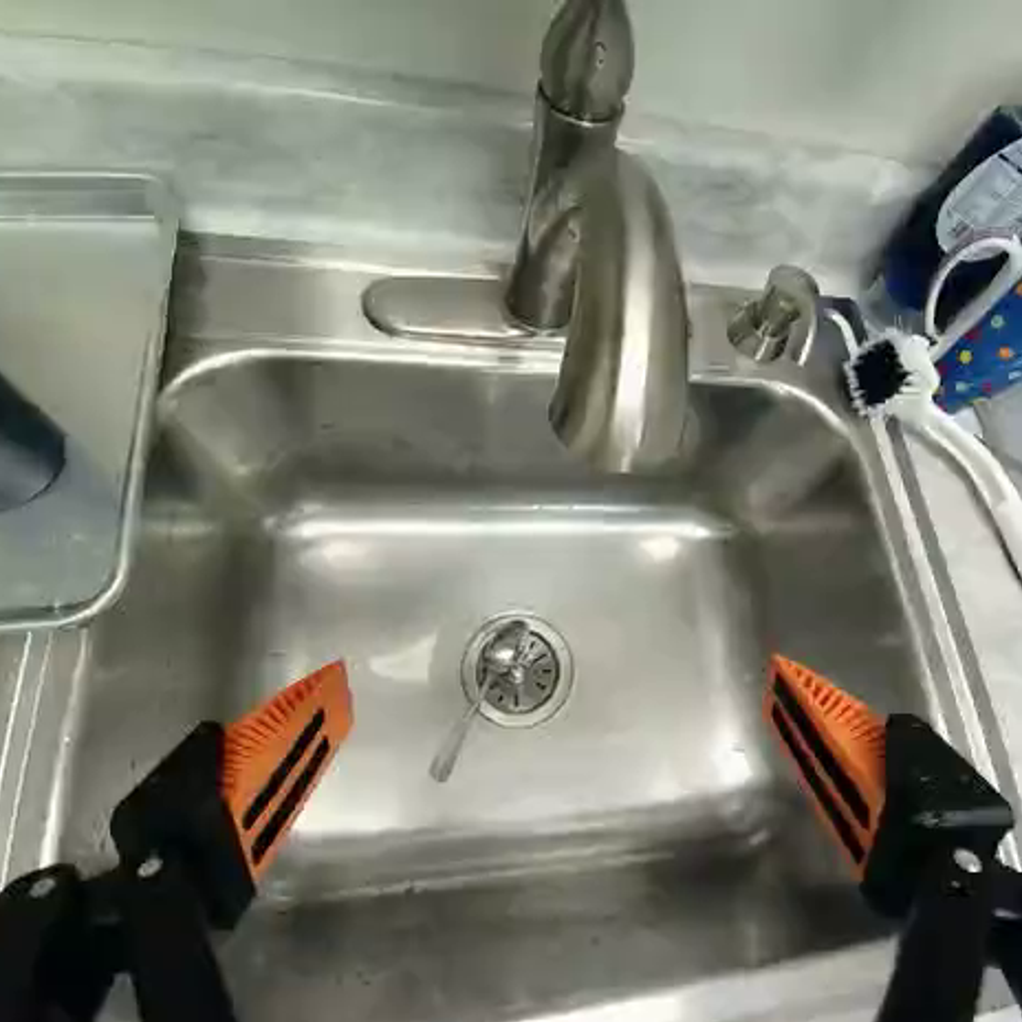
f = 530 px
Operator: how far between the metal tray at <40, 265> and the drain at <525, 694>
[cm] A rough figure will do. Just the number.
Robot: 51
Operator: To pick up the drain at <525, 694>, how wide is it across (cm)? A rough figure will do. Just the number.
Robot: 11
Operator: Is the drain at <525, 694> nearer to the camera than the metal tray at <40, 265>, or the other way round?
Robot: metal tray
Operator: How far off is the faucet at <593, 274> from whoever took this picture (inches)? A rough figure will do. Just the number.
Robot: 7
